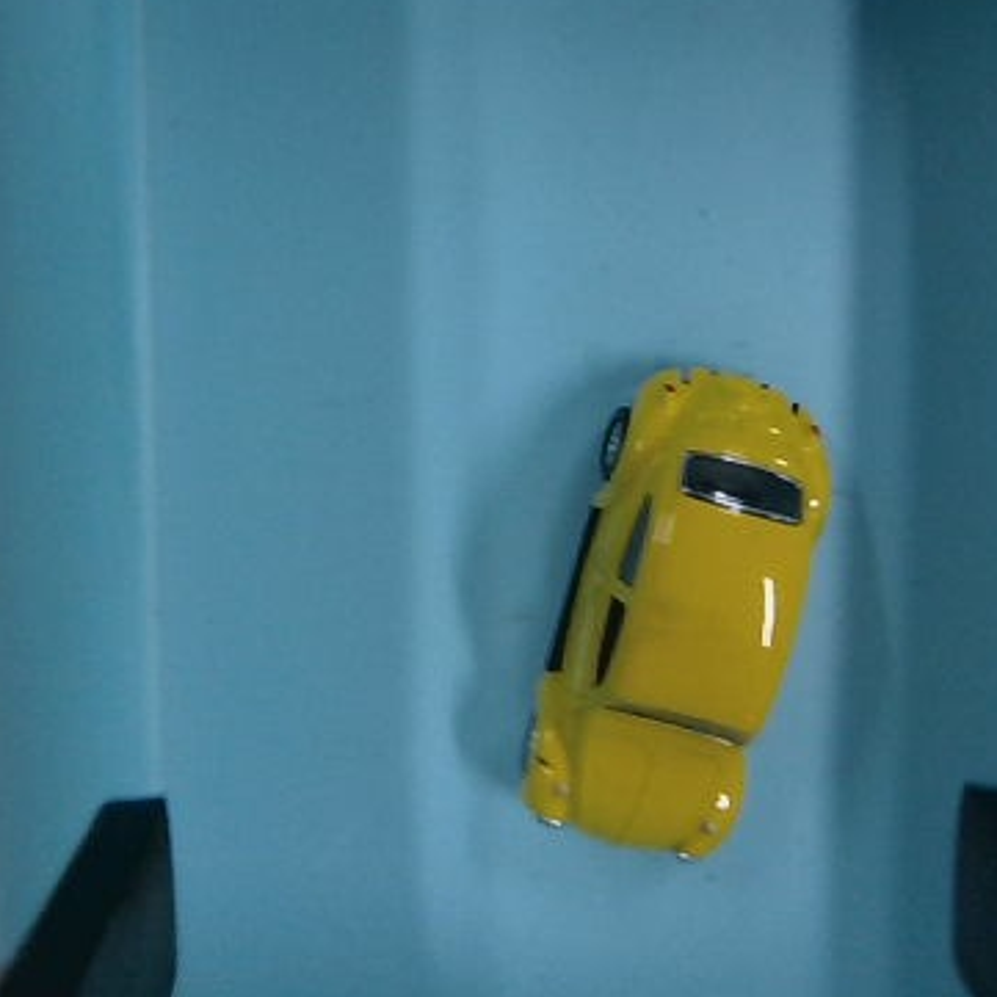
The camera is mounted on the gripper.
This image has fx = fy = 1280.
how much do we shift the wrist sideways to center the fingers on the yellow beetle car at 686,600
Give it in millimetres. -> Best guess: 32 millimetres right.
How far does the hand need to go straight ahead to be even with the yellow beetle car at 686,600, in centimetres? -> That'd be 9.6 centimetres.
